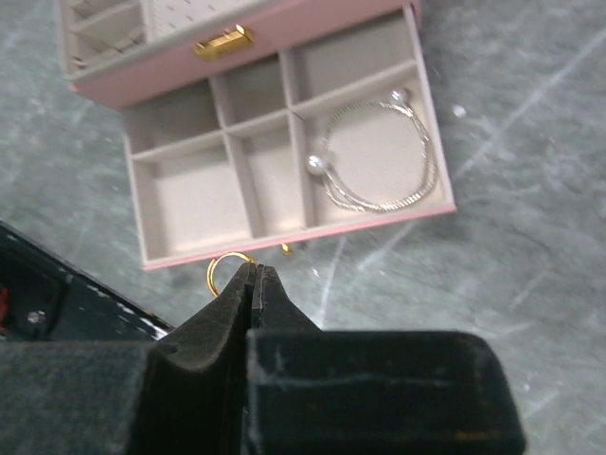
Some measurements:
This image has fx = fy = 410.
**Question:** What's the distance to point (259,186) from the camera position? Use centimetres.
**Answer:** 30.0 centimetres

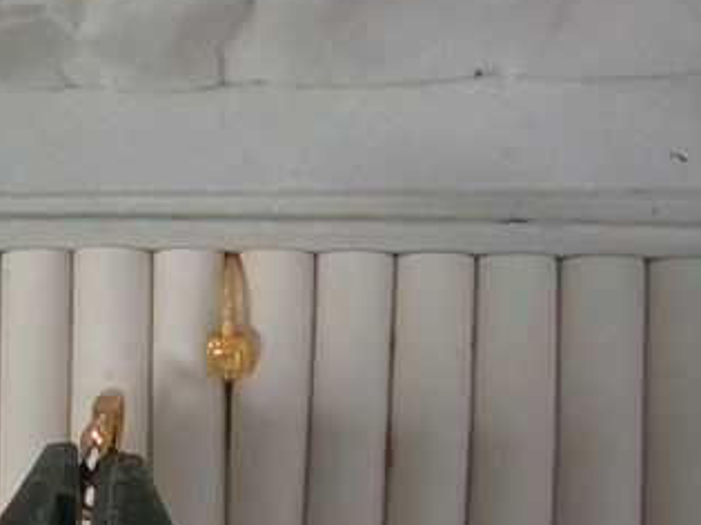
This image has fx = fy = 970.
**Question:** What's the distance to point (679,38) from the camera position? Use centimetres.
**Answer:** 14.6 centimetres

